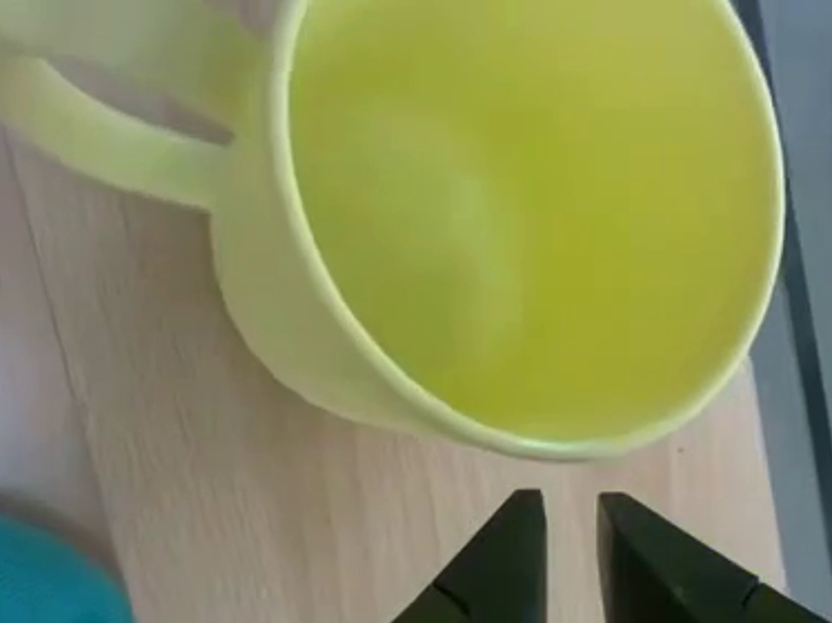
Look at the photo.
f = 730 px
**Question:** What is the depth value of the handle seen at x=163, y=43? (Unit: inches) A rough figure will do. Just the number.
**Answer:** 4

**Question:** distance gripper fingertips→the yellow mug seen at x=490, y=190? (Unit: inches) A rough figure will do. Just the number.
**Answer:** 3

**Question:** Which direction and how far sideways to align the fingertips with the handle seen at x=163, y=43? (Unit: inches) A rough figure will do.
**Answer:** 2 left

